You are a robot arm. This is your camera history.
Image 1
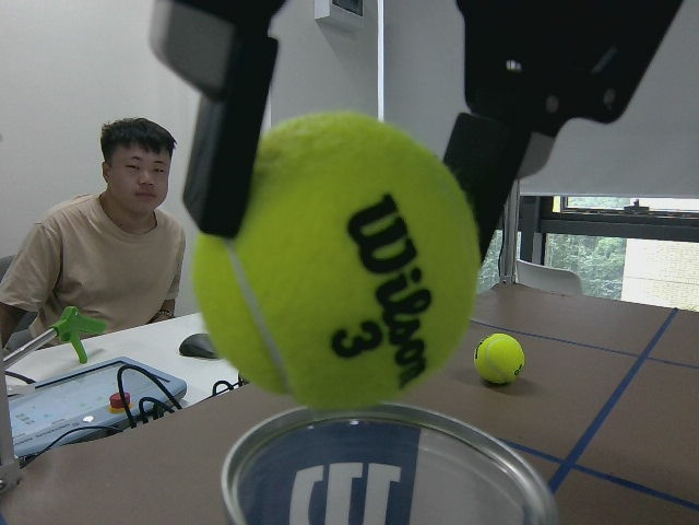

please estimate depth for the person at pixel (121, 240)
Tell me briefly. I'd say 1.682 m.
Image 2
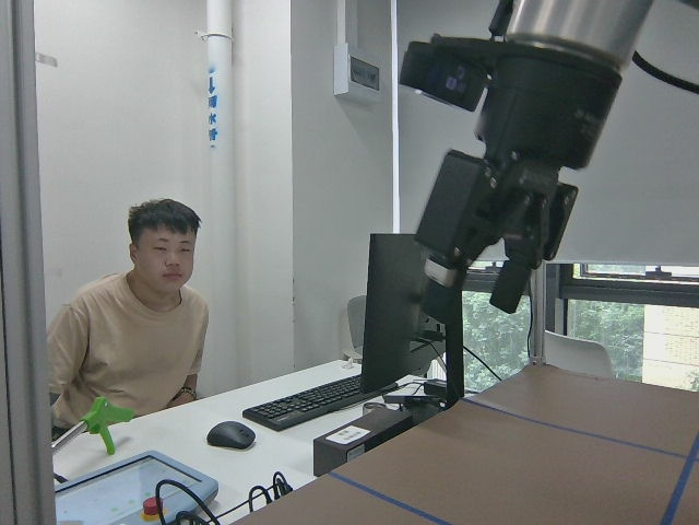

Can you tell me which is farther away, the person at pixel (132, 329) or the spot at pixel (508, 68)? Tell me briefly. It's the person at pixel (132, 329).
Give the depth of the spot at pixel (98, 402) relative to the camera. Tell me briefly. Approximately 1.139 m.
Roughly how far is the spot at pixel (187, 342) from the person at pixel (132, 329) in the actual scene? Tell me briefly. Best guess: 0.200 m.
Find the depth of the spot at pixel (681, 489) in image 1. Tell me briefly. 0.507 m or so.
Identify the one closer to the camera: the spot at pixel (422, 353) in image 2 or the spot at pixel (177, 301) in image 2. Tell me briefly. The spot at pixel (422, 353) in image 2 is the nearer one.
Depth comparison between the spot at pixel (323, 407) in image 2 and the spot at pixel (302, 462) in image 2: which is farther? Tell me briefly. That would be the spot at pixel (323, 407) in image 2.
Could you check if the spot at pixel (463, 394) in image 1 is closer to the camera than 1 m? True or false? True
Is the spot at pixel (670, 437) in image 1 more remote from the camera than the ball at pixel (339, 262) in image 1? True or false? True
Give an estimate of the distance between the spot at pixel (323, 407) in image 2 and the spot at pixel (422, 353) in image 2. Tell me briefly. Approximately 0.307 m.
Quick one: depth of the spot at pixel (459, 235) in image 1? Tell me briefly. The camera is 0.174 m from the spot at pixel (459, 235) in image 1.
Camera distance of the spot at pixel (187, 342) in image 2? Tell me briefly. Close to 1.804 m.
